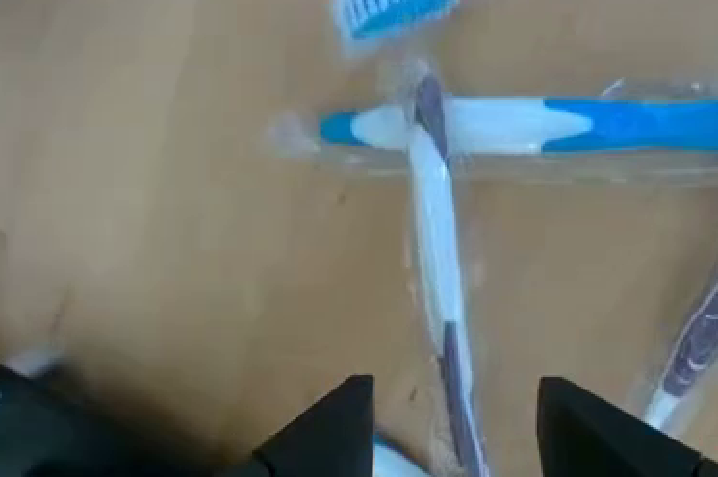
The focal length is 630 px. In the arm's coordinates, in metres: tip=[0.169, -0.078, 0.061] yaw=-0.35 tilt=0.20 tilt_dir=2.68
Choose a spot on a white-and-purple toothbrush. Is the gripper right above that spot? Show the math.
White-and-purple toothbrush: pixel (437, 327)
Going straight down, the gripper lands at: (484, 280)
Gap right in the picture ≈ -0.011 m
Gap up in the picture ≈ -0.010 m
Picture right, in the arm's axes = (cos(yaw), sin(yaw)) = (cos(-0.35), sin(-0.35)) = (0.939, -0.343)
Picture up, in the arm's axes = (-sin(yaw), cos(yaw)) = (0.343, 0.939)
Move = gap right · picture right + gap up · picture up = -0.011 · (0.939, -0.343) + (-0.010) · (0.343, 0.939) = (-0.014, -0.006) m
New position = tip + move = (0.169, -0.078) + (-0.014, -0.006) = (0.155, -0.084) m
Length of the move = √((-0.014)² + (-0.006)²) = 0.015 m
Lined up (within 0.02 m)? 0.015 < 0.02, so yes
